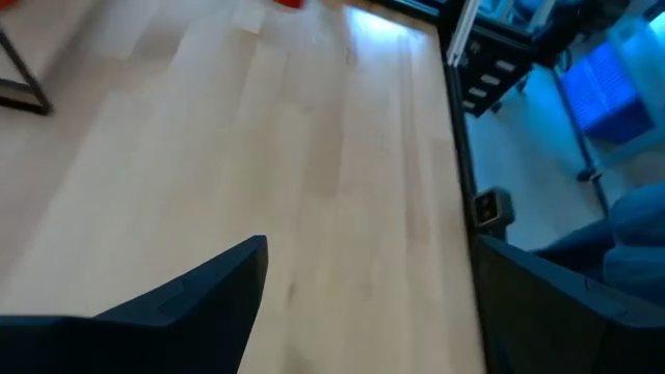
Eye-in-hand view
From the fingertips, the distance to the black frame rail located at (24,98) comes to 0.404 metres.
